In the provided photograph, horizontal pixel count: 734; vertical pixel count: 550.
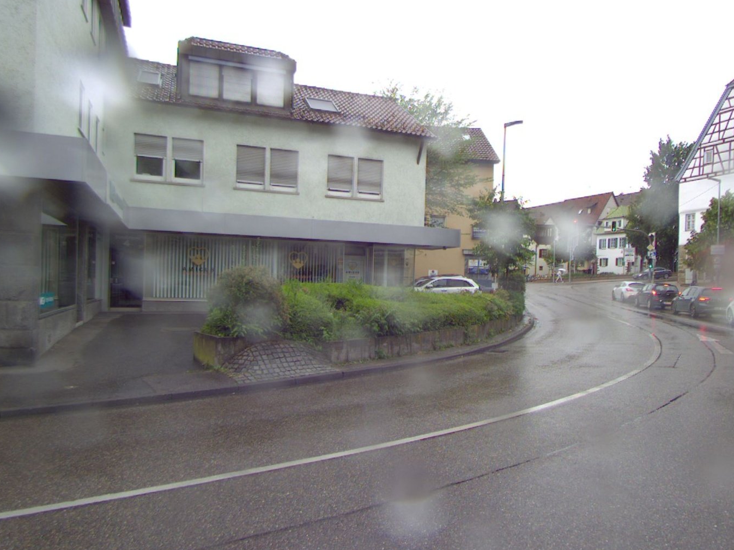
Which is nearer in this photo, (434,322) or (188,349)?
(188,349)

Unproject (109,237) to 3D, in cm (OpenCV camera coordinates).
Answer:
(-989, -140, 2078)

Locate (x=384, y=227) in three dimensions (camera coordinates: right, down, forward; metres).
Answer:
(0.66, -1.66, 19.60)

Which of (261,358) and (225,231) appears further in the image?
(225,231)

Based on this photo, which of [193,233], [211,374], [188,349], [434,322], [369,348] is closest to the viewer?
[211,374]

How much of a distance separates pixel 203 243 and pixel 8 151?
10.3m

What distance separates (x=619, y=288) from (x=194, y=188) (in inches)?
1217

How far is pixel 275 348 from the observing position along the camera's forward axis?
950cm

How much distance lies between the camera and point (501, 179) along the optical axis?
934 inches

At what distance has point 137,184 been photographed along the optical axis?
57.9 feet

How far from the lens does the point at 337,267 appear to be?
67.0 feet

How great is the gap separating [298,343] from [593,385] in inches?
197

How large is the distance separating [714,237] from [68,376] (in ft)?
135

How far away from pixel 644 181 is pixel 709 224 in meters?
36.4

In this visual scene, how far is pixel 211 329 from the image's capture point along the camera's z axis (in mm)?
9566

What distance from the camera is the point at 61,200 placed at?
11376 mm

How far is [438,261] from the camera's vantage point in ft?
112

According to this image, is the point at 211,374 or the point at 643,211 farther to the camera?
the point at 643,211

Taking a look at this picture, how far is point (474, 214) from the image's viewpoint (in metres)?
20.2

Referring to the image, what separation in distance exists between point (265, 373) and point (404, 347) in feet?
12.0

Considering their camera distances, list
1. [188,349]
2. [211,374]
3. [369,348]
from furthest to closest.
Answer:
[369,348] > [188,349] > [211,374]

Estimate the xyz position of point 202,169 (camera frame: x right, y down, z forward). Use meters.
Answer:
(-5.55, -3.43, 18.29)

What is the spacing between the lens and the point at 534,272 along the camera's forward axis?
78170mm
